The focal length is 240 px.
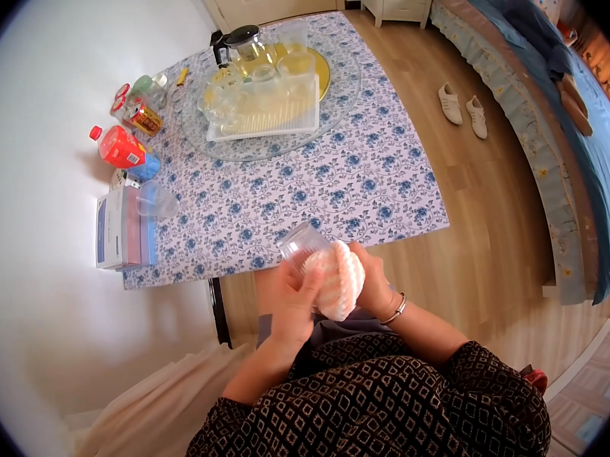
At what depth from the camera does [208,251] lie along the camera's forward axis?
0.462 meters

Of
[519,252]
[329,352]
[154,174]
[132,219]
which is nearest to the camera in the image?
[329,352]

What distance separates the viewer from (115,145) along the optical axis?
0.361 m

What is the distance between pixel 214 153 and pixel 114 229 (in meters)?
0.304

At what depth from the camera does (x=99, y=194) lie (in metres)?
0.480

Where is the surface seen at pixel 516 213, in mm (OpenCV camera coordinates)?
(1199, -85, 917)

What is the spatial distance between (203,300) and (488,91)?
2.105m

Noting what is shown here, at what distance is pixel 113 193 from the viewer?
0.429 meters

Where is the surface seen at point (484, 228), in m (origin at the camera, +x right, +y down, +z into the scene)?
(0.917, -0.002, 0.940)

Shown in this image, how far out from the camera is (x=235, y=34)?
380mm

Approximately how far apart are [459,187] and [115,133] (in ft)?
4.537

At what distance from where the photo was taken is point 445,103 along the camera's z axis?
1.053 meters

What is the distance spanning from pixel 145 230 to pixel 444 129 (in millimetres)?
1465

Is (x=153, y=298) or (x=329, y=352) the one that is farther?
(x=153, y=298)

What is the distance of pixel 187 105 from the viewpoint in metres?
0.545

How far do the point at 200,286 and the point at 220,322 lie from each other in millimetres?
208

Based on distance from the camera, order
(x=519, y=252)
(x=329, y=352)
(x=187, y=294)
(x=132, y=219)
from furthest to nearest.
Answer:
(x=519, y=252) → (x=187, y=294) → (x=132, y=219) → (x=329, y=352)

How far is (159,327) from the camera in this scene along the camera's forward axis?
24.43 inches

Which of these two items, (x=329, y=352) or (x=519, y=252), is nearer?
(x=329, y=352)

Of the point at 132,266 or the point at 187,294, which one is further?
the point at 187,294

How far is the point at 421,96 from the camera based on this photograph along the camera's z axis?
1166mm

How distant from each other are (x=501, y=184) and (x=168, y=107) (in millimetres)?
1602

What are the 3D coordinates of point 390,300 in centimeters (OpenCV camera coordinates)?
(11.9, 9.9, 30.0)
